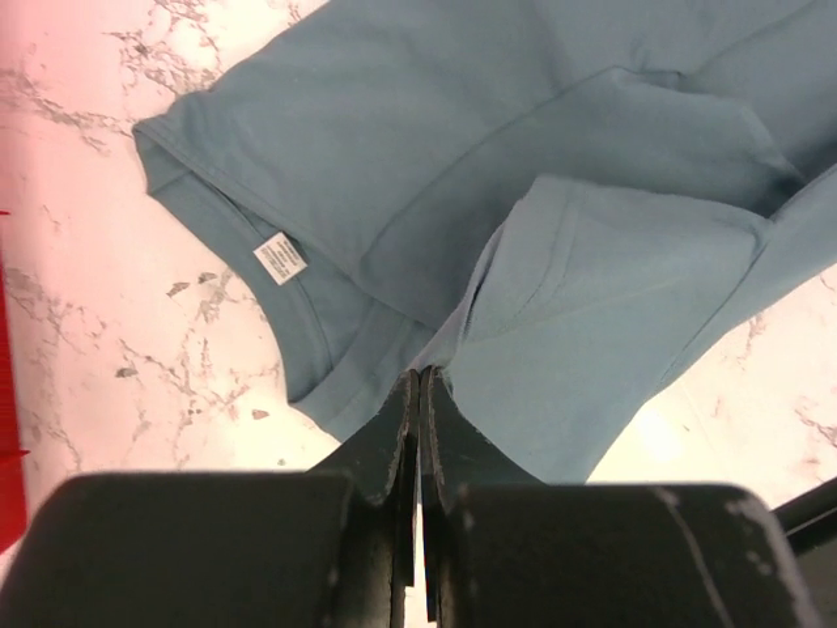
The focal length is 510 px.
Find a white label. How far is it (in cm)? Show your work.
Pixel: (277, 254)
Opposite edges: (267, 240), (293, 276)
Apparent size = sqrt((293 - 267)^2 + (276 - 240)^2) = 44 px
True size: about 2.6 cm
Depth = focal length * true size / apparent size = 510 * 2.6 / 44 = 30.1 cm
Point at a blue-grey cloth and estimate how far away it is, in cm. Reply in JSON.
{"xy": [617, 177], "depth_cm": 30.2}
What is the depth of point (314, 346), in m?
0.31
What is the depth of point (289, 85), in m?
0.30
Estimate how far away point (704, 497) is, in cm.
3.3
